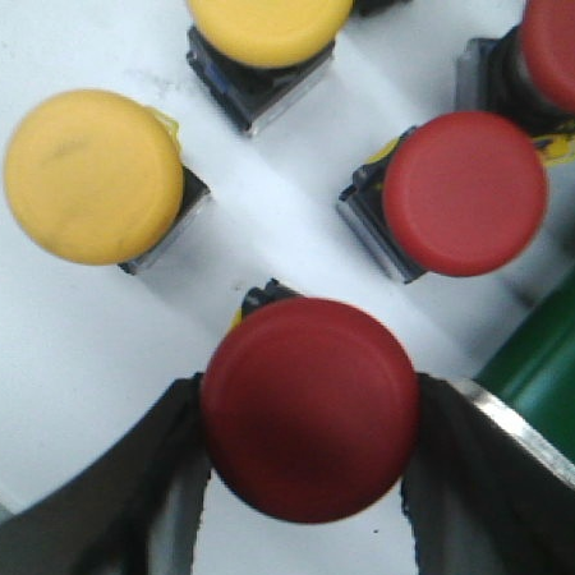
need width of the yellow button at (93, 169)

About 3.8 cm

